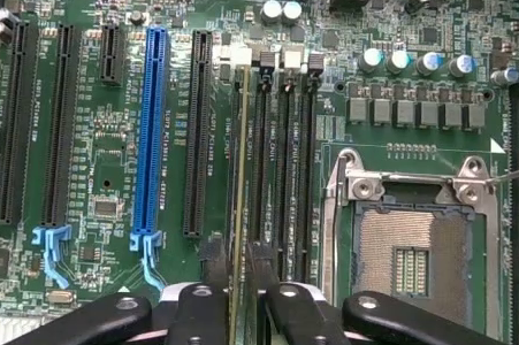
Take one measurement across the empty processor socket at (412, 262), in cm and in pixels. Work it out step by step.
Actual size ≈ 5.5 cm
Endpoints: (357, 259), (482, 267)
Size in the image = sqrt((482 - 357)^2 + (267 - 259)^2) = 125 px
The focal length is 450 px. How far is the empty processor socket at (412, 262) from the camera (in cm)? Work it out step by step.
Distance = focal length * actual size / size in the image = 450 * 5.5 / 125 = 19.8 cm
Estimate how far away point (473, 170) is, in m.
0.201
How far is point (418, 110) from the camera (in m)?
0.199
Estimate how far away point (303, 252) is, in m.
0.196
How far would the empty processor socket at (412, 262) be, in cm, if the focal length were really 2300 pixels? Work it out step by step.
Distance = focal length * actual size / size in the image = 2300 * 5.5 / 125 = 101.2 cm
